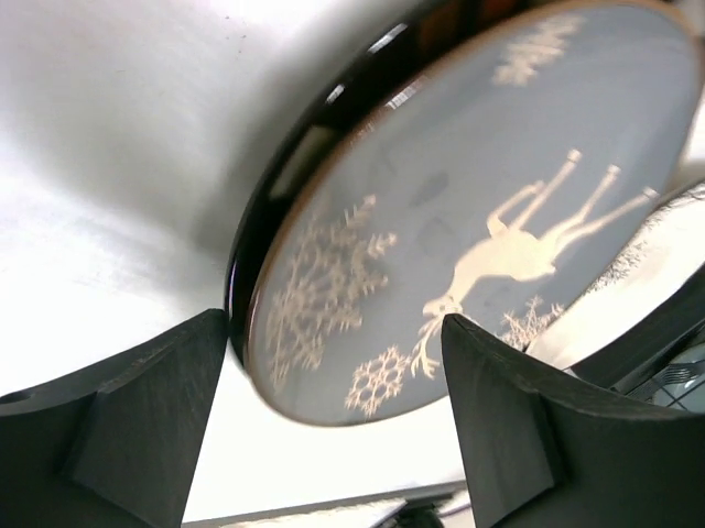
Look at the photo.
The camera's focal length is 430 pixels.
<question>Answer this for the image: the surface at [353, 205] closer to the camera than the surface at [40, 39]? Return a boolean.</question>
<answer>False</answer>
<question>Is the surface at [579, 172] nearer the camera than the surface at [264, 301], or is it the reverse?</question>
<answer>The surface at [264, 301].</answer>
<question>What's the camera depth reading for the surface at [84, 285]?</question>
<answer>14 centimetres.</answer>
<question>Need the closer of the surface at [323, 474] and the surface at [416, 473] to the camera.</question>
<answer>The surface at [323, 474].</answer>
